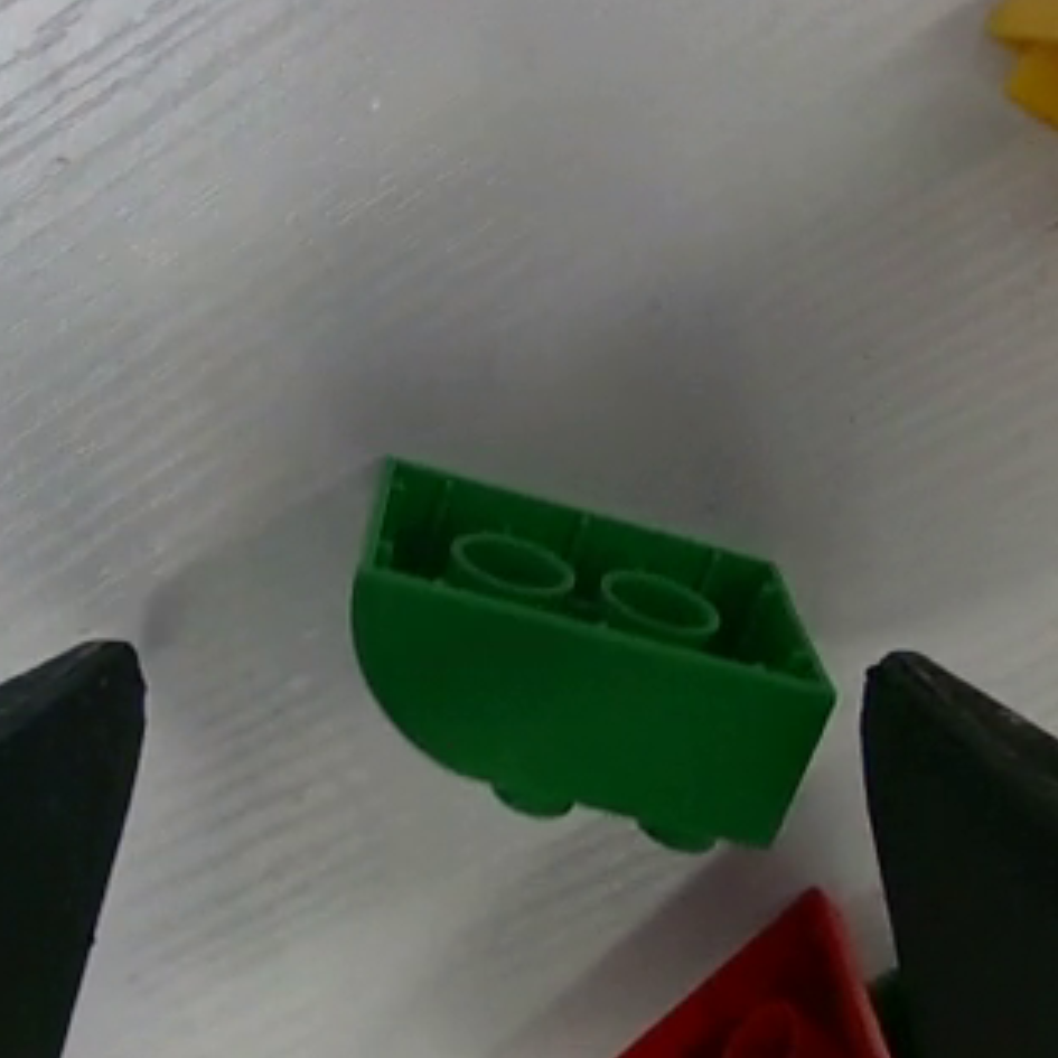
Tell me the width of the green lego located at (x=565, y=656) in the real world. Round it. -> about 5 cm
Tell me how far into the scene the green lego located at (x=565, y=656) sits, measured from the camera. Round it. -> about 12 cm
